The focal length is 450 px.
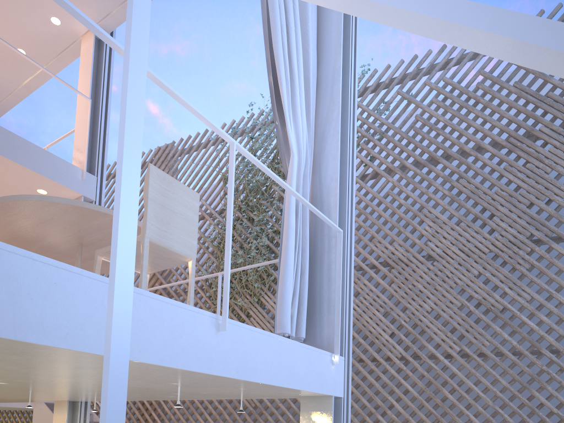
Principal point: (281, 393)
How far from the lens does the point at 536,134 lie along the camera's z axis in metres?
3.15

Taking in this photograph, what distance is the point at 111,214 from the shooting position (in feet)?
4.48

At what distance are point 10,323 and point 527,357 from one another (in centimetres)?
311

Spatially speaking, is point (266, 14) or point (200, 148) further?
point (200, 148)

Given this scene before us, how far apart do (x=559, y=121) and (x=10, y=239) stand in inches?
184

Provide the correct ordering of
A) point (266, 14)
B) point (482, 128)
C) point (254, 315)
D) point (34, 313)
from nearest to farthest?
point (34, 313) → point (266, 14) → point (482, 128) → point (254, 315)

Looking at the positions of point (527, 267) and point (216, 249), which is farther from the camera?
point (216, 249)

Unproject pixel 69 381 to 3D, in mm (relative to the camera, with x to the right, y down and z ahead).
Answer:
(-732, -41, 1563)

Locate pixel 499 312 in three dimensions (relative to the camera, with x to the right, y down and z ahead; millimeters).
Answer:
(1519, -566, 3160)

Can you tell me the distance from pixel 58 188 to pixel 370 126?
8.18 ft

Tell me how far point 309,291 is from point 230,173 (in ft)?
2.27

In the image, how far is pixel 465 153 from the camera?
3.48 metres

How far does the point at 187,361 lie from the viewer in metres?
1.13

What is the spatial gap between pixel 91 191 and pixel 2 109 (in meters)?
1.80

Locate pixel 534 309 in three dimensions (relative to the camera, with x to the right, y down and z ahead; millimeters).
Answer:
(1703, -566, 3055)

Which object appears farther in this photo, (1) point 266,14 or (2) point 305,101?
(1) point 266,14

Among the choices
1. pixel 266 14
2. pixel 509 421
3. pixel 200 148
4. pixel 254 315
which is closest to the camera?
pixel 266 14

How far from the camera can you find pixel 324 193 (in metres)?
1.87

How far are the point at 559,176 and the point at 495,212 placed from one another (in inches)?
17.5

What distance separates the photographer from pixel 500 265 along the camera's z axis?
3.24 meters

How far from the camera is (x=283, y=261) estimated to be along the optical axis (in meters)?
1.70

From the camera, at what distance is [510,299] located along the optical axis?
4192 mm

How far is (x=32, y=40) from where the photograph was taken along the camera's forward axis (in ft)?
10.3
